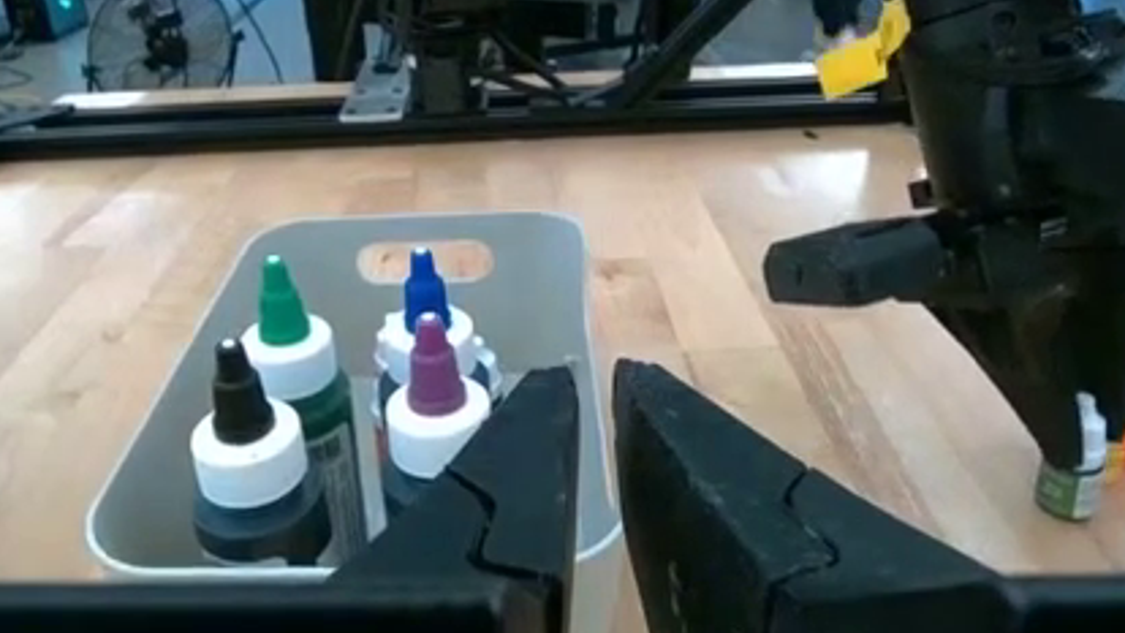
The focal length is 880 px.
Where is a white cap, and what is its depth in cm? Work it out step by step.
Pixel: (245, 471)
Edges: (196, 467), (306, 448)
Size in pixels = √((306 − 196)² + (467 − 448)²) = 112 px
True size ≈ 2.7 cm
Depth = focal length × true size ÷ size in pixels = 880 × 2.7 ÷ 112 = 21.2 cm
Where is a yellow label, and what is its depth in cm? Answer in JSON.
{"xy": [857, 63], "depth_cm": 30.7}
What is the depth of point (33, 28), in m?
4.100
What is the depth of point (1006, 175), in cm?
26.9
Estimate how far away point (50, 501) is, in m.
0.349
